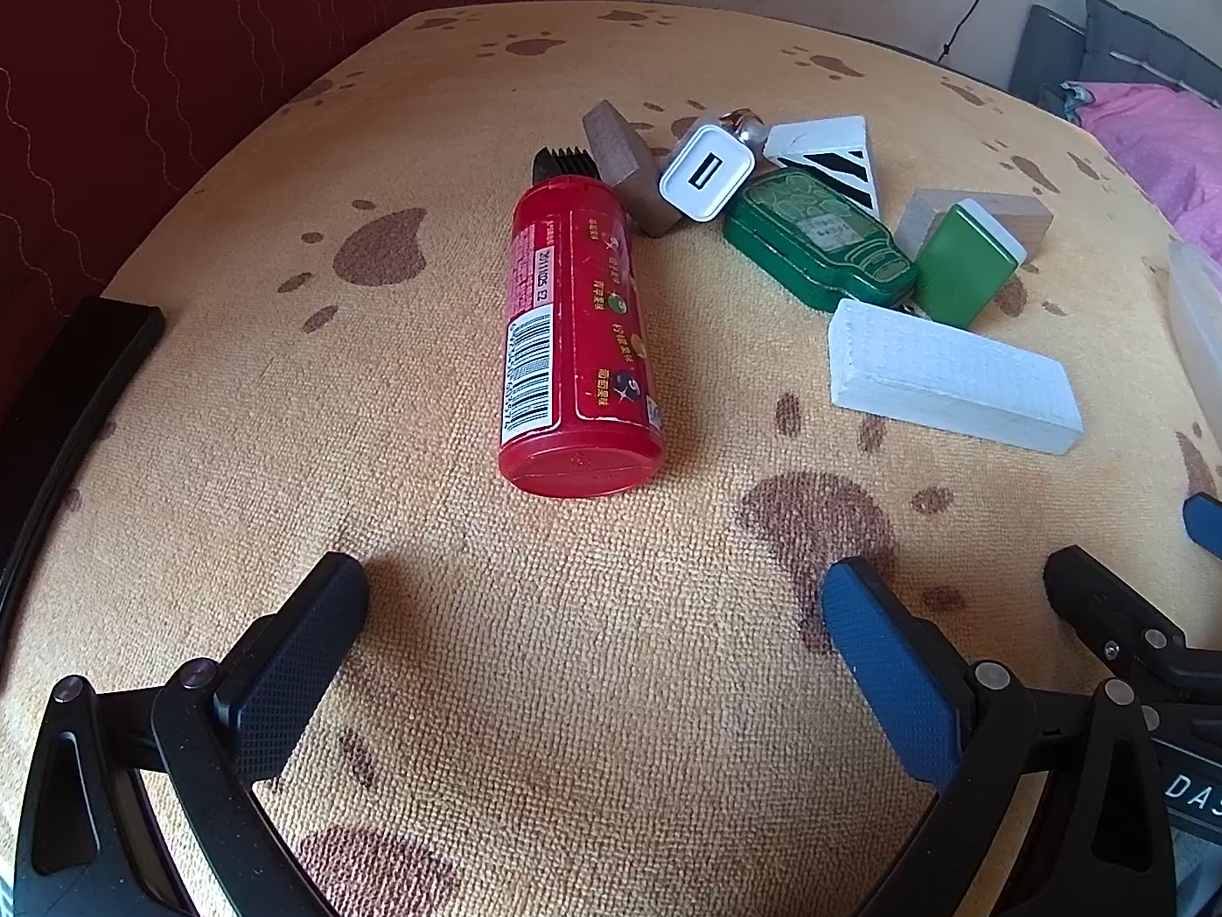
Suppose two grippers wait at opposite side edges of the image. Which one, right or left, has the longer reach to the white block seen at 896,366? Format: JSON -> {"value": "left"}
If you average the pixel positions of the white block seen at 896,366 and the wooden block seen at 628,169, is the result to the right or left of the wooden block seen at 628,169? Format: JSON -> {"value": "right"}
